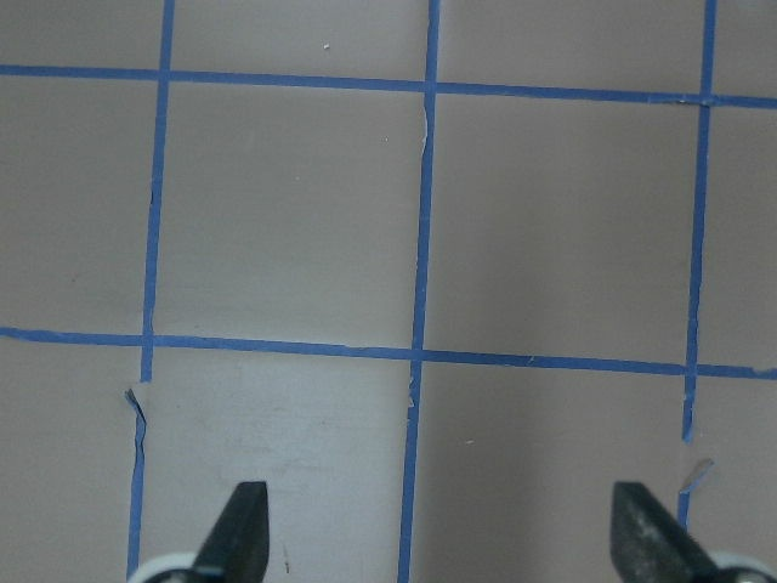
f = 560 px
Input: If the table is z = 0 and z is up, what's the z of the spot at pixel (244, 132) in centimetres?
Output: About 0.0 cm.
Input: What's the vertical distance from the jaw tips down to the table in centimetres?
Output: About 34.1 cm.
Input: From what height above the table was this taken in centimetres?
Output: About 50.2 cm.
